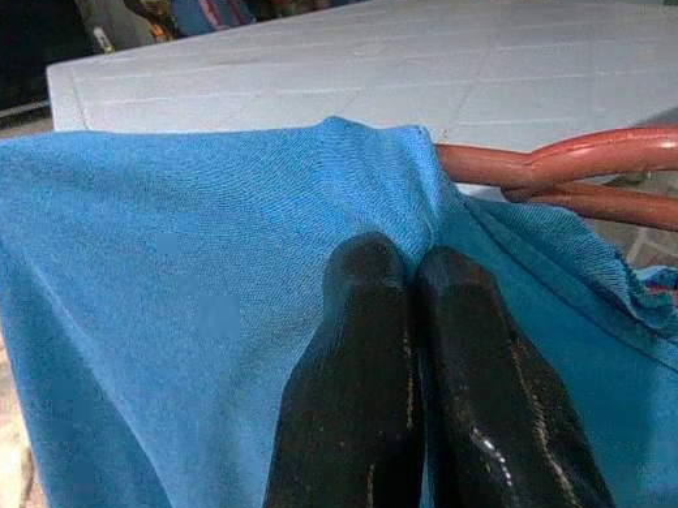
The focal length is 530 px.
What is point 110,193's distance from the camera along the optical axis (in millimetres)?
131

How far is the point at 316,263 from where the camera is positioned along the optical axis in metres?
0.115

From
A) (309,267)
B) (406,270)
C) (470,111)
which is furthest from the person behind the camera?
(470,111)

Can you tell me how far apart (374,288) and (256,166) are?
55 millimetres

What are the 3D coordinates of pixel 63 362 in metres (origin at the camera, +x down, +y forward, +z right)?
(0.028, 0.140, -0.070)

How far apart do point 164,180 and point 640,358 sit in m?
0.122

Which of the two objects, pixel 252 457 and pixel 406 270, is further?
pixel 252 457

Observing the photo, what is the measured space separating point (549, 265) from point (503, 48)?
0.608 m

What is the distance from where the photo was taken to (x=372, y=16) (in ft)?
3.064

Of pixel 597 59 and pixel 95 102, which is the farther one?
pixel 95 102

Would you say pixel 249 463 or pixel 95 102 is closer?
pixel 249 463

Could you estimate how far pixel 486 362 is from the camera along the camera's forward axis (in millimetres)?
65

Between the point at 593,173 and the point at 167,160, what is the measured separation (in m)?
0.099

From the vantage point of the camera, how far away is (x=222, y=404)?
12.1 cm

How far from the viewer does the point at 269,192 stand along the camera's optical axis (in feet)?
0.390

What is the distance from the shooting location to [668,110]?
1.388 ft

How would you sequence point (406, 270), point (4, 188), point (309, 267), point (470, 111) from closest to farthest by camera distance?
1. point (406, 270)
2. point (309, 267)
3. point (4, 188)
4. point (470, 111)

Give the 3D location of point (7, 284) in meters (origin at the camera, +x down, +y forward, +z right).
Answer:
(0.008, 0.142, -0.087)

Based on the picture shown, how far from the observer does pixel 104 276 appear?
13.2cm

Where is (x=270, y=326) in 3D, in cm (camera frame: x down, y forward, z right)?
(1.6, 11.8, -1.5)

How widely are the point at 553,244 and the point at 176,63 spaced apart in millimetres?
813

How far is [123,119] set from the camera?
0.602 meters

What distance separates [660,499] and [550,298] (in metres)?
0.061
